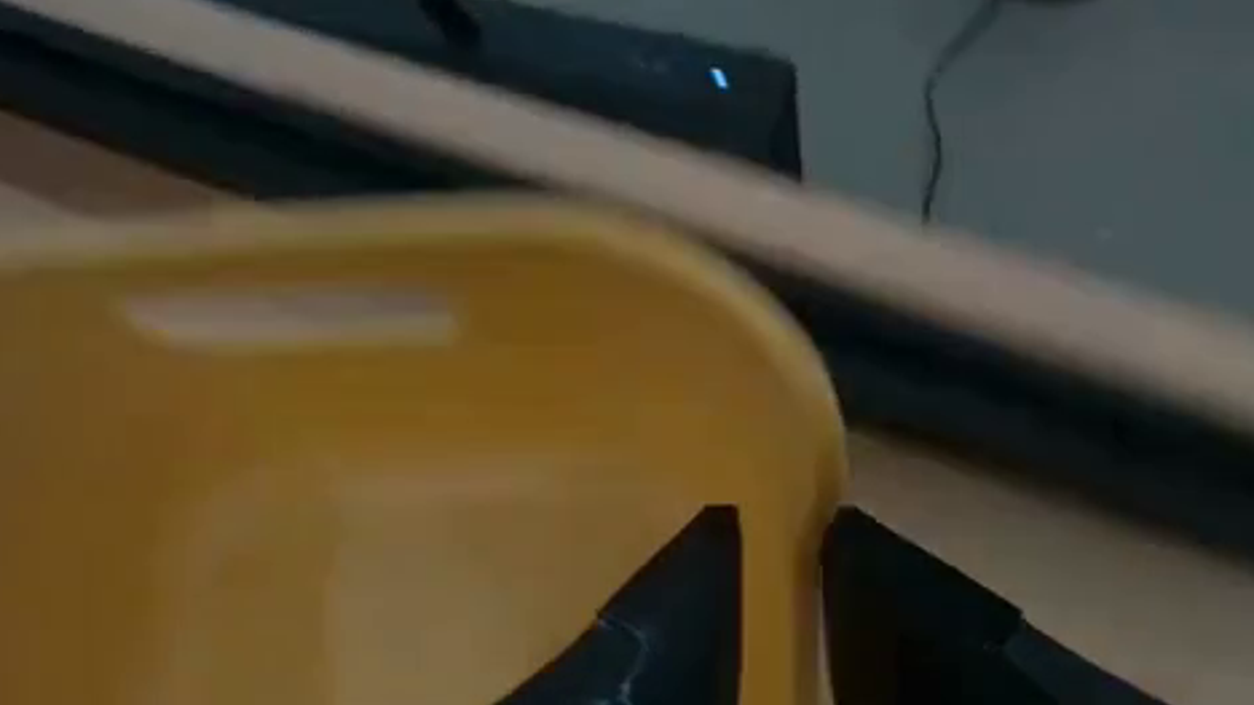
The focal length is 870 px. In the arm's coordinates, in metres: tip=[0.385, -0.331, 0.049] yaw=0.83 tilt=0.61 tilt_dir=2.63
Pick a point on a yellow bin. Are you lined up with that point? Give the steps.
Yellow bin: pixel (229, 440)
Spot straight below the gripper: (776, 541)
Gap right in the image ~ -0.105 m
Gap up in the image ~ 0.021 m
Image right, in the arm's axes = (cos(yaw), sin(yaw)) = (cos(0.83), sin(0.83)) = (0.675, 0.738)
Image up, in the arm's axes = (-sin(yaw), cos(yaw)) = (-0.738, 0.675)
Move = gap right * image right + gap up * image up = -0.105 * (0.675, 0.738) + 0.021 * (-0.738, 0.675) = (-0.086, -0.063) m
Target = tip + move = (0.385, -0.331) + (-0.086, -0.063) = (0.299, -0.394) m
Length of the move = sqrt((-0.086)**2 + (-0.063)**2) = 0.107 m
Lined up (within 0.02 m)? 0.107 >= 0.02, so no
